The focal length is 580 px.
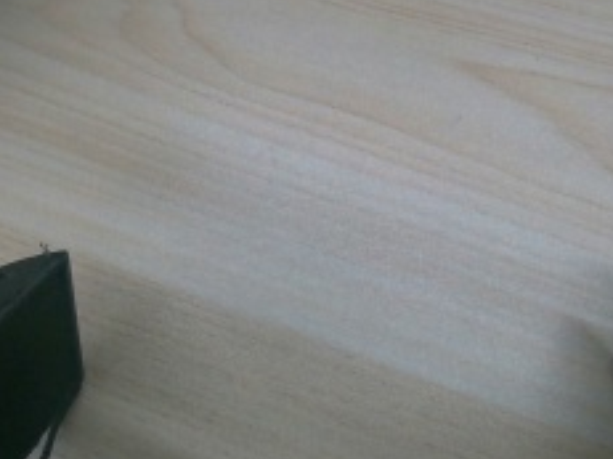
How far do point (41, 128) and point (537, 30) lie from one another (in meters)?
0.113

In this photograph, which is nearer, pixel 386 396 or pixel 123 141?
pixel 386 396

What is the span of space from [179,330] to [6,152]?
5.5 cm

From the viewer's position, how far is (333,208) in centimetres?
11.2

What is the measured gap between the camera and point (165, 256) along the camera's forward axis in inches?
4.24

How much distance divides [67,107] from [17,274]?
6.1cm

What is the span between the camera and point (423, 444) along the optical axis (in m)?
0.093

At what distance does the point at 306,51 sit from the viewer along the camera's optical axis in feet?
0.427

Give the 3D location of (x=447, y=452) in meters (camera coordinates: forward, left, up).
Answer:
(0.092, -0.022, -0.036)

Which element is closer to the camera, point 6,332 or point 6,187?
point 6,332

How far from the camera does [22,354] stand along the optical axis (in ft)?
0.221

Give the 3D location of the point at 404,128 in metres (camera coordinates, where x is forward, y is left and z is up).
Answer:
(0.121, -0.020, 0.021)

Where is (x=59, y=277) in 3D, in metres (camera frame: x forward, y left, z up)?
(0.076, 0.033, -0.006)

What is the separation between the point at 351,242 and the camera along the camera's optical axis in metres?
0.109

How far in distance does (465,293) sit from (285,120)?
51 mm

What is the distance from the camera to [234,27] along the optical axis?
134mm

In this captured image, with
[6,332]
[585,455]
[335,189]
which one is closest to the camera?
[6,332]

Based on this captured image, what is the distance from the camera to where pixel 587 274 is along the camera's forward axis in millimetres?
106

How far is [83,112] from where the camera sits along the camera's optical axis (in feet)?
0.403

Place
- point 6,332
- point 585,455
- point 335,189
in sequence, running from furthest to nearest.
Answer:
point 335,189
point 585,455
point 6,332

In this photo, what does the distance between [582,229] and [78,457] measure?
0.322 feet

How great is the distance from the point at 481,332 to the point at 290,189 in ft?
0.146

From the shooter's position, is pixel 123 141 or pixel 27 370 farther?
pixel 123 141
